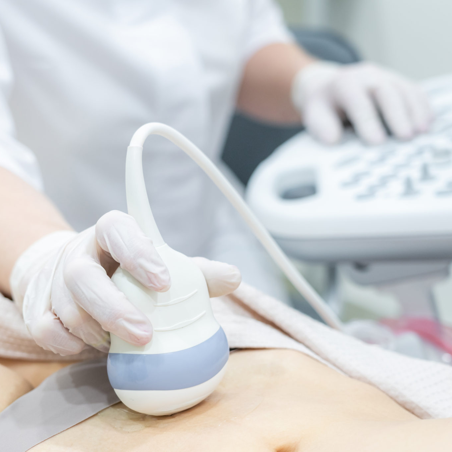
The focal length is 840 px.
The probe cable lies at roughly 0.573 m from the camera.
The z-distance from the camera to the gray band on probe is 0.471 m.
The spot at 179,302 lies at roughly 0.477 m from the camera.
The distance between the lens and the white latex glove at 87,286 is 0.476 m.
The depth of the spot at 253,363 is 0.560 m.
